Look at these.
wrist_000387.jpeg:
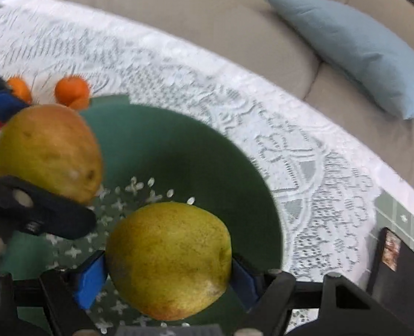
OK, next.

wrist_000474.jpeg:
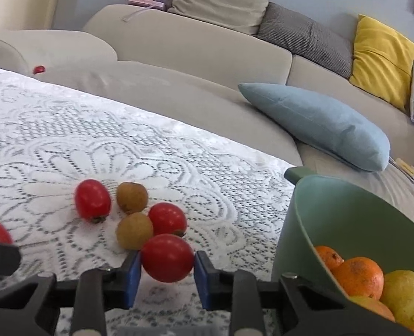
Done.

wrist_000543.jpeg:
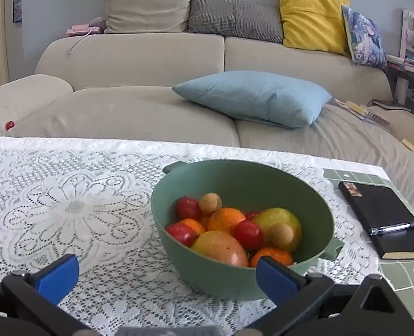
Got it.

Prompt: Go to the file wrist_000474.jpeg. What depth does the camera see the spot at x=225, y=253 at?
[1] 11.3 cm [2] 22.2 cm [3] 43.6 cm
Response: [2]

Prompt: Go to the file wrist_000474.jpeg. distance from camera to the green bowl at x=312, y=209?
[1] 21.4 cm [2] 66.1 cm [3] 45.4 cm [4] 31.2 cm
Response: [1]

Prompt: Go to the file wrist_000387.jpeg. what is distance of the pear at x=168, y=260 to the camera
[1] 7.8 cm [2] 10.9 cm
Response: [2]

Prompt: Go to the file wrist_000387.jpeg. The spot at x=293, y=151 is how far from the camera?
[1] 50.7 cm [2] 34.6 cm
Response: [2]

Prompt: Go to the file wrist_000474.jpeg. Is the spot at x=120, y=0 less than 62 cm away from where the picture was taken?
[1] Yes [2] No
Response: [2]

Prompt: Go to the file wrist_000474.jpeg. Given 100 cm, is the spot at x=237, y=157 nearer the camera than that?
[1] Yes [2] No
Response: [1]

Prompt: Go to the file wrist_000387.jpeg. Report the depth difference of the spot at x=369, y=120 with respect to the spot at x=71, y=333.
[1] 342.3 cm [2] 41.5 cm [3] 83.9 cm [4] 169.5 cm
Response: [2]

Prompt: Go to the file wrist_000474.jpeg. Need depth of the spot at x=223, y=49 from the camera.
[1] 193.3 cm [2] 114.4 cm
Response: [2]

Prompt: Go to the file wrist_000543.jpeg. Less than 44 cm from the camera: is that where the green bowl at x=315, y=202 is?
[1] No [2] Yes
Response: [2]

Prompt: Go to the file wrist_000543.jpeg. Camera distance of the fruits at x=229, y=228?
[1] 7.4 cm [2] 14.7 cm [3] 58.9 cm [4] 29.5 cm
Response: [4]

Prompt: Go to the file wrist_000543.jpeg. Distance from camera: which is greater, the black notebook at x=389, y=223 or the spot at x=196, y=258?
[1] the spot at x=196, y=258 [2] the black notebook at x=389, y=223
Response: [2]

